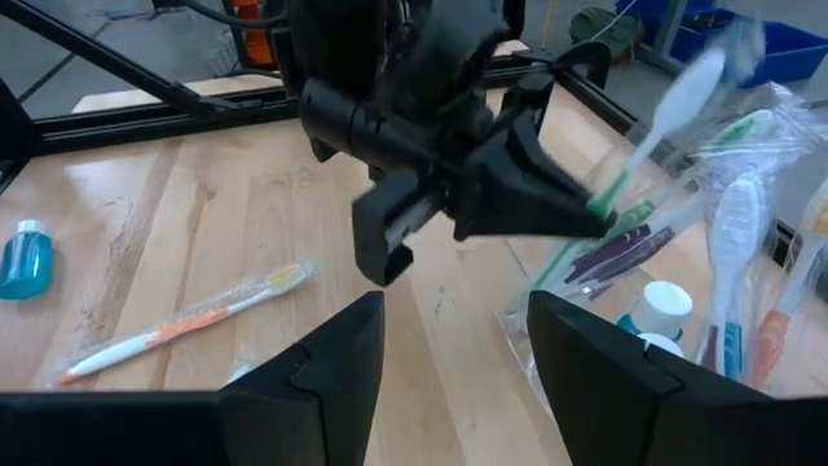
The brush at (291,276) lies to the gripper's left.
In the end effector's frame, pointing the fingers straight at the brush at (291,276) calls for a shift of 11.3 centimeters to the left and 9.7 centimeters down.
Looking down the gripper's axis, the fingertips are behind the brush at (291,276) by 21.3 centimeters.
